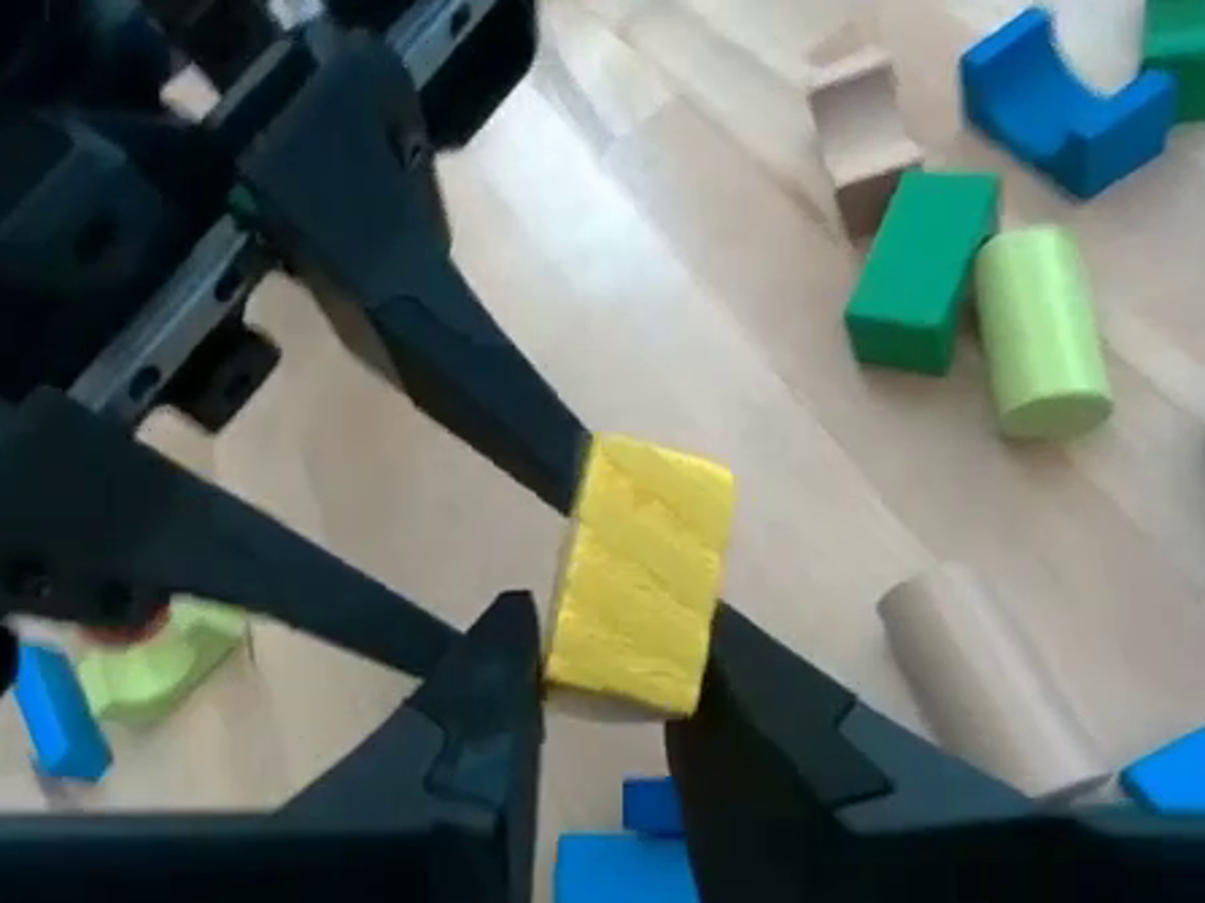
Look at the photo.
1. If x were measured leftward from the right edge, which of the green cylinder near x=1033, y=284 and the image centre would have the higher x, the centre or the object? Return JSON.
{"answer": "the centre"}
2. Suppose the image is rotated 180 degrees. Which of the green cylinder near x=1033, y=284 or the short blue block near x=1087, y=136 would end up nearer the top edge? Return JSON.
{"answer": "the green cylinder"}
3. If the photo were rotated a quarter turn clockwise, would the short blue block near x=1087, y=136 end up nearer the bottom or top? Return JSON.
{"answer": "bottom"}
